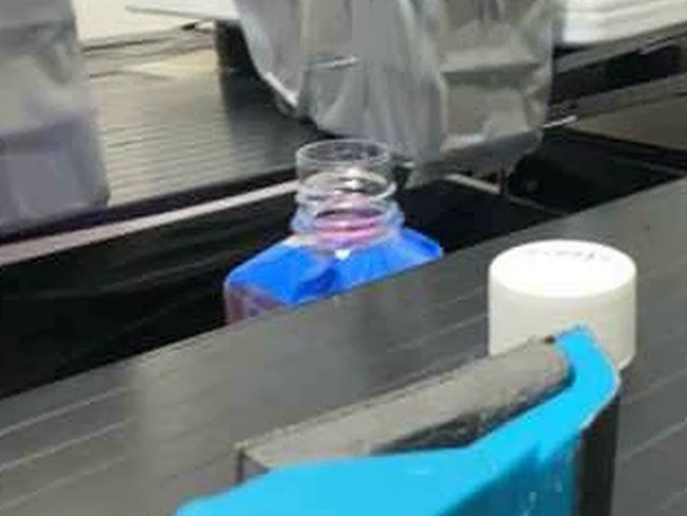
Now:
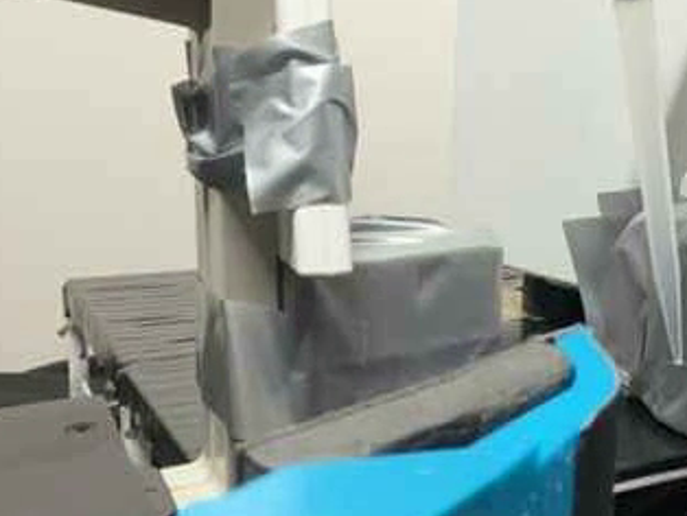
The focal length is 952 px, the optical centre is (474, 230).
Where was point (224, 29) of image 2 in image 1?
out of view
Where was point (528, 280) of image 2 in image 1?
[216, 34]
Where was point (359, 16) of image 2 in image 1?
out of view
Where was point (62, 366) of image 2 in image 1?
out of view
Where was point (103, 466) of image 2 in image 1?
out of view
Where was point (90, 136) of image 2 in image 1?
out of view
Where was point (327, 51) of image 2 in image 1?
out of view
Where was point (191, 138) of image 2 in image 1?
out of view
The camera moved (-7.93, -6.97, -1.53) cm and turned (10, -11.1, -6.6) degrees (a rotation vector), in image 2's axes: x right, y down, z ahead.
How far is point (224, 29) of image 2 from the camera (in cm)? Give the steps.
Same point in image 1: out of view, so can't triangulate
Depth ≈ 33.7 cm
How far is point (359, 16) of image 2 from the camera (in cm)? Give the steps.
Same point in image 1: out of view, so can't triangulate
Depth ≈ 111.5 cm
